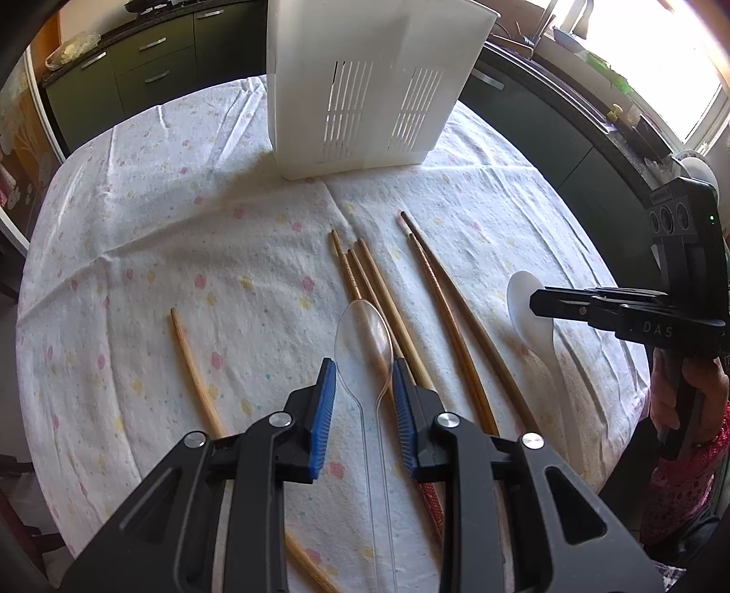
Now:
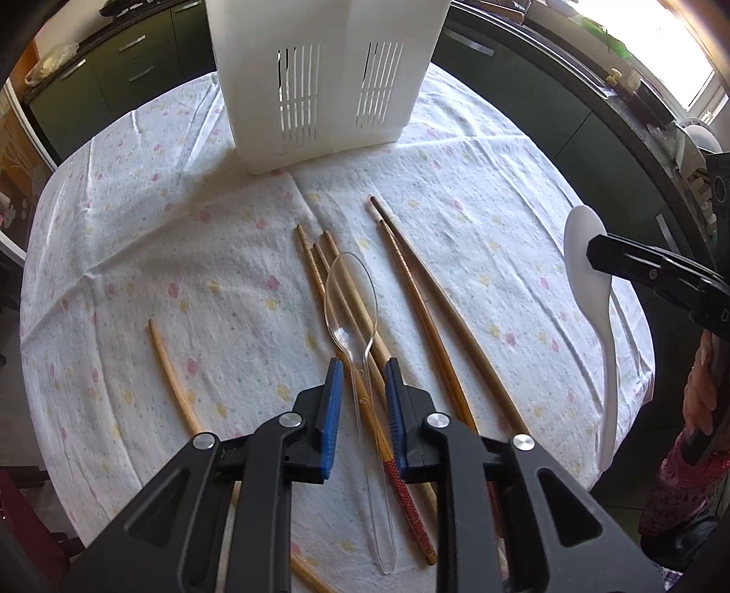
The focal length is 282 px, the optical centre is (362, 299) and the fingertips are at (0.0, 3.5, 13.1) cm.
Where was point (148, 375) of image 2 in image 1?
[164, 366]
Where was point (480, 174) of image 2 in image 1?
[495, 200]
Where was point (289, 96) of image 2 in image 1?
[337, 107]
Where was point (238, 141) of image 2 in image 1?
[279, 145]
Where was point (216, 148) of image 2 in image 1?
[248, 150]
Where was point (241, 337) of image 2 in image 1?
[272, 334]
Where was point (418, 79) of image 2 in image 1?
[449, 106]
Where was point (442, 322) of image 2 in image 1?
[466, 331]
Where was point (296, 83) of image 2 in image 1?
[345, 96]
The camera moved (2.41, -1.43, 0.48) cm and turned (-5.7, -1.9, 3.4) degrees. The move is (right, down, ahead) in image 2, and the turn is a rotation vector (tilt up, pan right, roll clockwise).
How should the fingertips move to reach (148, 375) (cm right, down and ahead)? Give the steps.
Same point in image 1: (164, 366)
Lens distortion: too large to triangulate
Depth by eye ≈ 12.7 cm
Right of the camera ≈ -12.8 cm
Down from the camera ≈ 4.6 cm
Offset = (right, down, depth) − fingertips = (-12.8, 4.6, 12.7) − (0.0, 3.5, 13.1) = (-12.8, 1.1, -0.4) cm
Between the fingers? no
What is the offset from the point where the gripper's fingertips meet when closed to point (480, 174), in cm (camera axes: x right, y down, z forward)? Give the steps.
Same point in image 1: (495, 200)
Lens distortion: too large to triangulate
Depth by eye ≈ 21.5 cm
Right of the camera ≈ 10.4 cm
Down from the camera ≈ -11.0 cm
Offset = (right, down, depth) − fingertips = (10.4, -11.0, 21.5) − (0.0, 3.5, 13.1) = (10.4, -14.5, 8.4) cm
Between the fingers? no
